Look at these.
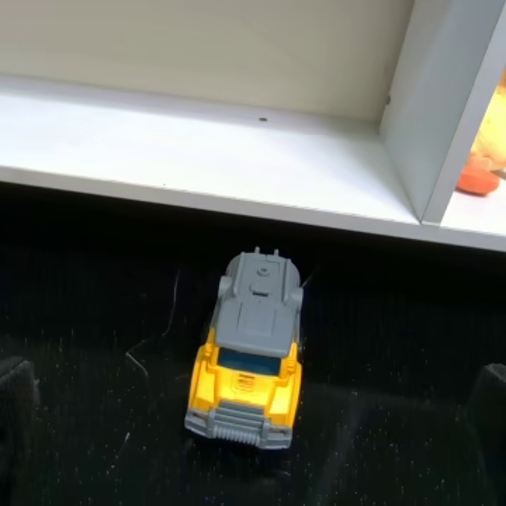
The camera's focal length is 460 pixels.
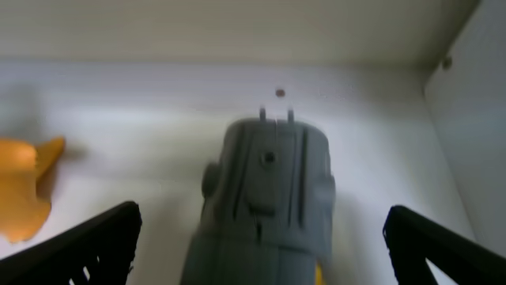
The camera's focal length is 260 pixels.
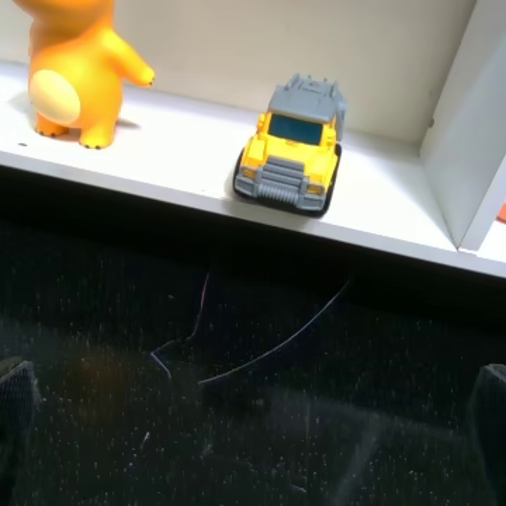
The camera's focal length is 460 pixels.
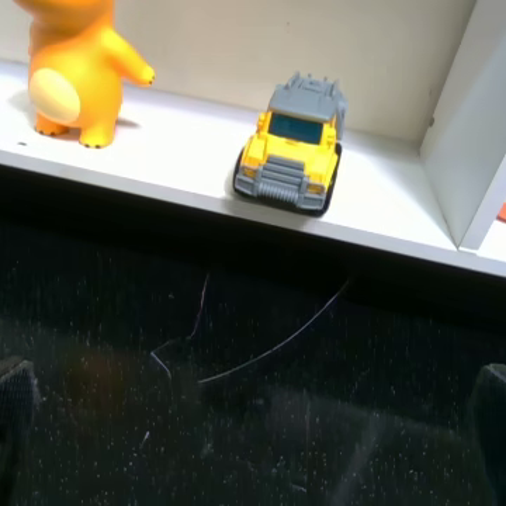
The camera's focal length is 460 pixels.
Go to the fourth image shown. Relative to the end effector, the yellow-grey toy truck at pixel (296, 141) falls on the right.
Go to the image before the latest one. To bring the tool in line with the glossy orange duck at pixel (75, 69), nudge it left.
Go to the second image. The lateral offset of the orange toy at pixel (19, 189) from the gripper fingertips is 12.4 centimetres left.
